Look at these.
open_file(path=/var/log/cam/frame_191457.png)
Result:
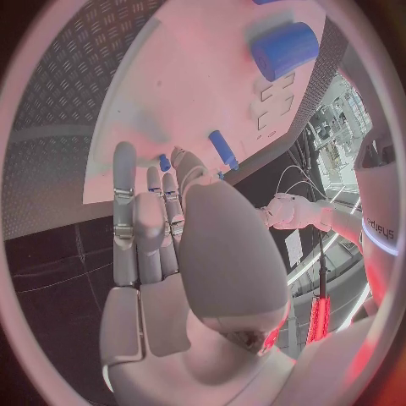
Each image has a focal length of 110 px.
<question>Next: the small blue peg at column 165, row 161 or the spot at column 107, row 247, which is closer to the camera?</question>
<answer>The small blue peg at column 165, row 161</answer>
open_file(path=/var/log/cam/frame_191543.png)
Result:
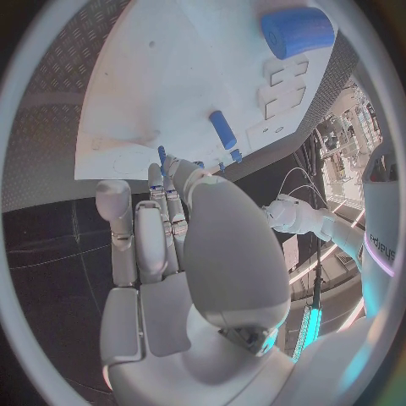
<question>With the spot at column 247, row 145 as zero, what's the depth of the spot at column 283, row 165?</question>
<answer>14.8 inches</answer>
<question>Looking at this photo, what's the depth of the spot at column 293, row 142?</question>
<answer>13.9 inches</answer>
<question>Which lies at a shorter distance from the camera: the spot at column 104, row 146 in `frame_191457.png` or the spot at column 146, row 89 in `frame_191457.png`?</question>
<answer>The spot at column 146, row 89 in `frame_191457.png`</answer>
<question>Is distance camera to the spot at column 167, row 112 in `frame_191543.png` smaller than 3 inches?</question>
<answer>No</answer>
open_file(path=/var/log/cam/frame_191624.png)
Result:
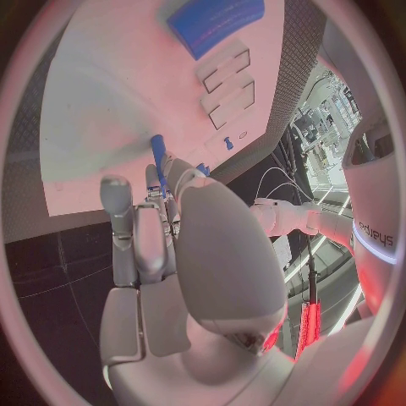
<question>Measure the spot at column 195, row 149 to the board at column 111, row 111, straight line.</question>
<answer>6.1 inches</answer>
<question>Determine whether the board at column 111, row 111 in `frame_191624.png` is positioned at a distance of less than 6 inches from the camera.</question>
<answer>Yes</answer>
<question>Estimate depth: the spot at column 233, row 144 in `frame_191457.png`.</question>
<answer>8.6 inches</answer>
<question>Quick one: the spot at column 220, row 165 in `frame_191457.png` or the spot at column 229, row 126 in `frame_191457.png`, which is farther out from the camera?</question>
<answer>The spot at column 220, row 165 in `frame_191457.png`</answer>
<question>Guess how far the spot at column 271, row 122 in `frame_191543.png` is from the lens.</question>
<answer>7.0 inches</answer>
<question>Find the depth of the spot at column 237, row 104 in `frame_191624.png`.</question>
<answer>4.9 inches</answer>
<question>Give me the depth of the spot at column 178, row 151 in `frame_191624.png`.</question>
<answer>7.2 inches</answer>
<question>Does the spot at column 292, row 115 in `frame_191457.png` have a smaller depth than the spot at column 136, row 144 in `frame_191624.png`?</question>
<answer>No</answer>
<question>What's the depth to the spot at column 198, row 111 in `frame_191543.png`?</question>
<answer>4.8 inches</answer>
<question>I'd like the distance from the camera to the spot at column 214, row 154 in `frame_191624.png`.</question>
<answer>10.4 inches</answer>
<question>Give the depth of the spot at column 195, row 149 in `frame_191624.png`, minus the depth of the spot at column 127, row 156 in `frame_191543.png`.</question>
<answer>2.3 inches</answer>
